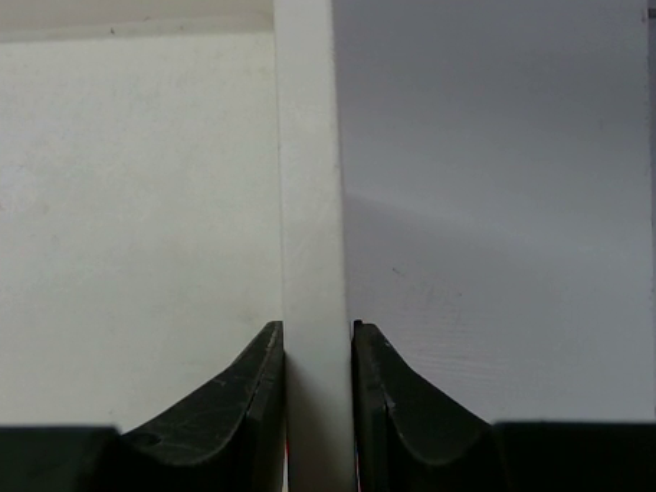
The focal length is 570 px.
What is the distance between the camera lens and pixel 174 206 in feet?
0.547

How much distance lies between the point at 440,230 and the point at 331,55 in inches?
11.31

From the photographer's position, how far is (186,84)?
0.172 metres

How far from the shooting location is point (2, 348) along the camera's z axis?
166 millimetres

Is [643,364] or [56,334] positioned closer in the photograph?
[56,334]

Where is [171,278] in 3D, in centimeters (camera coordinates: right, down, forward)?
(-4.5, 0.9, 16.3)

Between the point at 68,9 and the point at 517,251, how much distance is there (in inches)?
12.62

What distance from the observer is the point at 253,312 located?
0.524 feet

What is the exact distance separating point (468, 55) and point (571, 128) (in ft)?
0.306

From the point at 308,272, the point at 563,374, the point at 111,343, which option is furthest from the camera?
the point at 563,374

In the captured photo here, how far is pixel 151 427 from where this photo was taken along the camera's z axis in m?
0.078

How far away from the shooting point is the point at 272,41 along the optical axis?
0.562ft

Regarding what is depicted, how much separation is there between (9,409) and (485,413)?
0.303 m

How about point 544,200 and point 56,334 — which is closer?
point 56,334

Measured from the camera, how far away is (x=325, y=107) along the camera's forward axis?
5.02 inches

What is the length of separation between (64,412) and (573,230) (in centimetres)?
35.2

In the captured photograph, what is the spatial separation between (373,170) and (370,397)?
331 mm

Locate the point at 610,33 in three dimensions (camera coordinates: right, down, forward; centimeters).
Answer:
(21.2, -15.9, 42.8)

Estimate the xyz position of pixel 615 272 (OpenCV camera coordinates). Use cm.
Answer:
(20.0, 1.9, 39.6)

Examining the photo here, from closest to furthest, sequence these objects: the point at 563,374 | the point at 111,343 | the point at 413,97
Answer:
the point at 111,343 < the point at 563,374 < the point at 413,97

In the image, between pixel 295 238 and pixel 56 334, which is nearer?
pixel 295 238

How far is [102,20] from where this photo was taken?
0.579ft

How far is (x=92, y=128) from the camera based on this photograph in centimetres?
17.4
